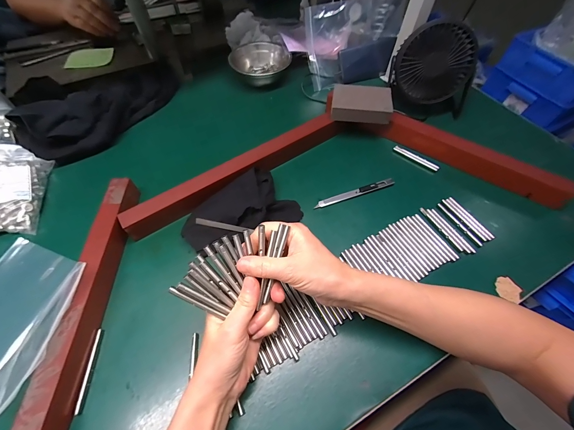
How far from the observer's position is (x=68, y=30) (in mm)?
643

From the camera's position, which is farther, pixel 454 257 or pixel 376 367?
pixel 454 257

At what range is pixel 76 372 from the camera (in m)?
0.274

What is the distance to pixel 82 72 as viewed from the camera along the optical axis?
56.0 centimetres

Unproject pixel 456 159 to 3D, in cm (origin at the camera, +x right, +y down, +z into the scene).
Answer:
(27.1, -8.8, 42.3)

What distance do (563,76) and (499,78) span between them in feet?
0.858

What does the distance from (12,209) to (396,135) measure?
598mm

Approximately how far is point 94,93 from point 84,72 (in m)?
0.193

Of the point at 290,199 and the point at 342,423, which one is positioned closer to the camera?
the point at 342,423

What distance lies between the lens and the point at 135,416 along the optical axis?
0.264 m

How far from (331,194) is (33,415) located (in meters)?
0.409

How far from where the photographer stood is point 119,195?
37.1 centimetres

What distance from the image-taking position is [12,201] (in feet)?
1.239

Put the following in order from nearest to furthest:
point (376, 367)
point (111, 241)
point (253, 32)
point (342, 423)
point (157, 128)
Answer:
point (342, 423) → point (376, 367) → point (111, 241) → point (157, 128) → point (253, 32)

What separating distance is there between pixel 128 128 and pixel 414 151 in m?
0.519

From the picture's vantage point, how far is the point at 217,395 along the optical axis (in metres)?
0.225

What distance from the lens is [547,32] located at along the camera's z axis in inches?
40.57

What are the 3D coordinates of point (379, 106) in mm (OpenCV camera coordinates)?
(152, -178, 435)

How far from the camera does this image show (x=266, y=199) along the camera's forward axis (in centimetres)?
37.7

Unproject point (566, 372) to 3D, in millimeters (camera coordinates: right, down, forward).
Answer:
(231, 130, 219)

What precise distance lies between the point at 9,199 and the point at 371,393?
1.765 feet

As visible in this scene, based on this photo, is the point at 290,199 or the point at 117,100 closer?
the point at 290,199

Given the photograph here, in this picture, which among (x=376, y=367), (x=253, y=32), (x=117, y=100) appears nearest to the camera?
(x=376, y=367)
